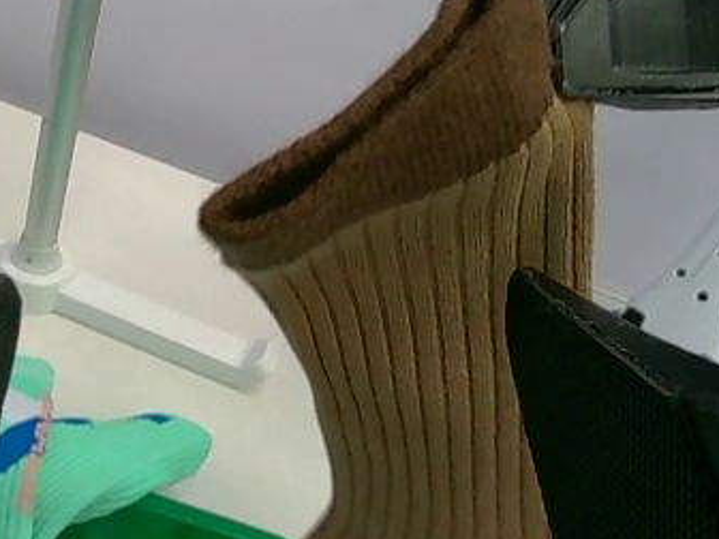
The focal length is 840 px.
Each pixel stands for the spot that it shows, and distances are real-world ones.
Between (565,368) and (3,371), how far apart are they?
8.7 cm

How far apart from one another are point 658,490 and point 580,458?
0.074 ft

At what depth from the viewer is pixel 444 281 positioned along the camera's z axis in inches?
5.50

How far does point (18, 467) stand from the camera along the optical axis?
1.252ft

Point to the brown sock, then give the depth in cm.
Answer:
(422, 375), 14.9 cm

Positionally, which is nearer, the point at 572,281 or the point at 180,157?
the point at 572,281

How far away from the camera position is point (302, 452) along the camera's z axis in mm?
571

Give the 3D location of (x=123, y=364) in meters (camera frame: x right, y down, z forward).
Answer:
(-0.163, 0.066, 0.573)

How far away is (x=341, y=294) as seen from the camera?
138 mm

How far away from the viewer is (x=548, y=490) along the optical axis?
133mm

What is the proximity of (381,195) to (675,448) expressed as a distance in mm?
54

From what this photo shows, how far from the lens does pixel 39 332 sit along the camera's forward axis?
1.857 ft

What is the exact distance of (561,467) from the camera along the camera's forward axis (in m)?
0.127

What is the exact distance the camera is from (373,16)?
2.481 ft

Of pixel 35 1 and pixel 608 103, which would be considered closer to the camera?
pixel 608 103

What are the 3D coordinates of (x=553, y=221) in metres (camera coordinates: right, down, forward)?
(0.031, -0.008, 0.140)

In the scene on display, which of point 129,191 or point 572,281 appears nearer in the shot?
point 572,281

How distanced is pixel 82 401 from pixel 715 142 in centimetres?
59.6
